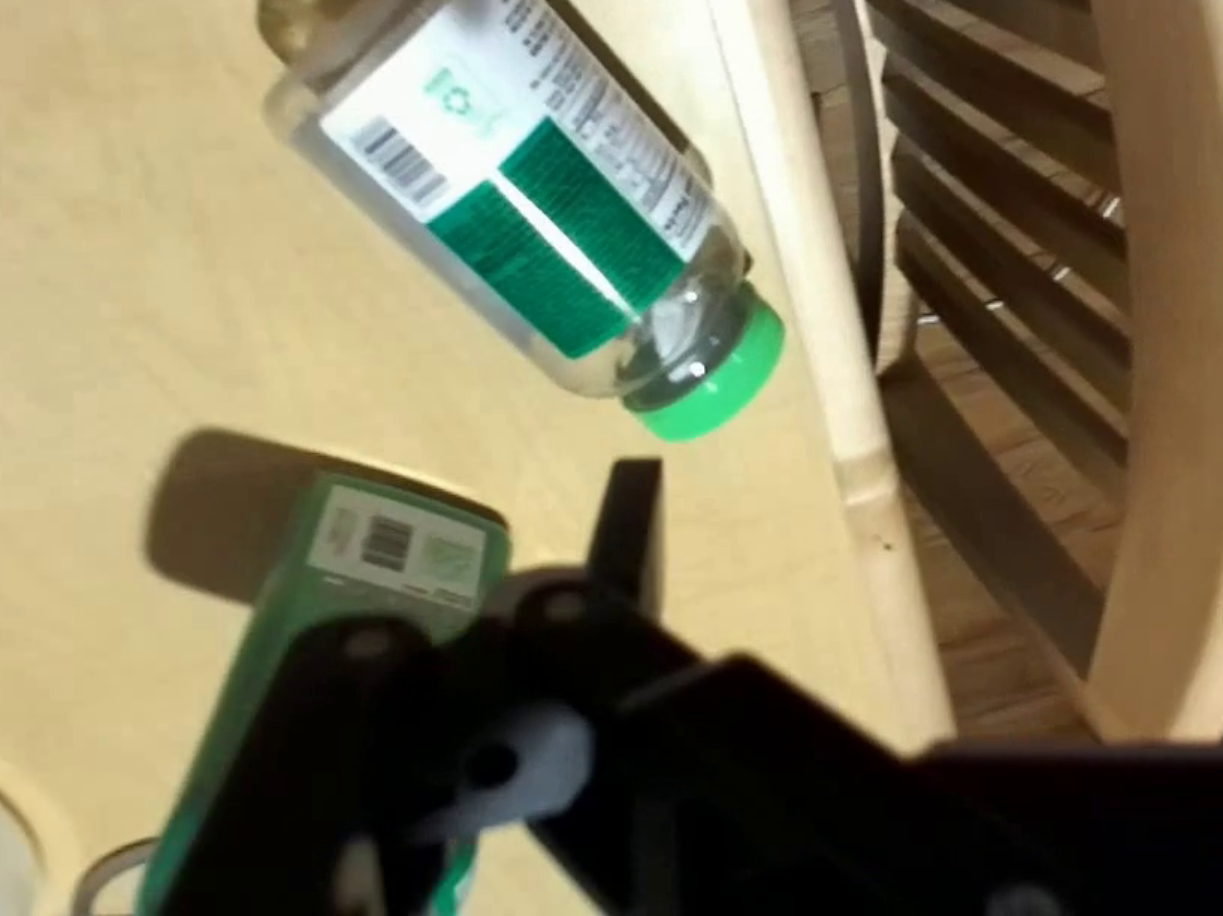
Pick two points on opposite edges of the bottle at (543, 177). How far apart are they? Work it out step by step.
Actual size ≈ 7.5 cm
Edges: (442, 279), (627, 94)
Size in pixels = √((627 − 442)² + (279 − 94)²) = 262 px
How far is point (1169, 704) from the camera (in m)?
0.421
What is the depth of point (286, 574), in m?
0.378
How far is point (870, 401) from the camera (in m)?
0.455
